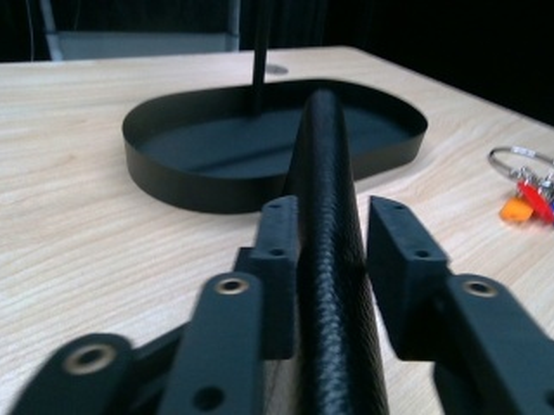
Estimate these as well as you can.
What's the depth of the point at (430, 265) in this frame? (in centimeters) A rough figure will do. 7 centimeters
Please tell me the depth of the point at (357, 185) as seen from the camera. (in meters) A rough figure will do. 0.31 meters
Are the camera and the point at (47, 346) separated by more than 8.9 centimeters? yes
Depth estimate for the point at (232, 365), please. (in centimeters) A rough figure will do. 5 centimeters
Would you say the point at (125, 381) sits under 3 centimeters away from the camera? no
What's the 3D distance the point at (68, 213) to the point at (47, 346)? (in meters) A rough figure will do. 0.10 meters
